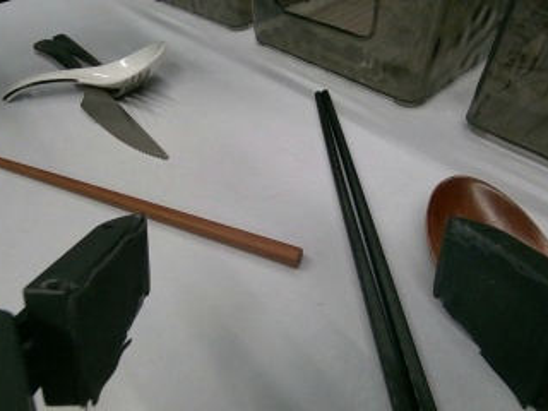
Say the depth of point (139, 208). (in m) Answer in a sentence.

Along the camera's viewing axis, point (139, 208) is 0.18 metres out.

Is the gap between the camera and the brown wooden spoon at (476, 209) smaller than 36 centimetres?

yes

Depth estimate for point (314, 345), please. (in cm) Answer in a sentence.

Point (314, 345) is at a depth of 13 centimetres.

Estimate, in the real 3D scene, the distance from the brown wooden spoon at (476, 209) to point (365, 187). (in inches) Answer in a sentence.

As the crow flies, the brown wooden spoon at (476, 209) to point (365, 187) is 2 inches.

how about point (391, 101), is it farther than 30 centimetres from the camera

no

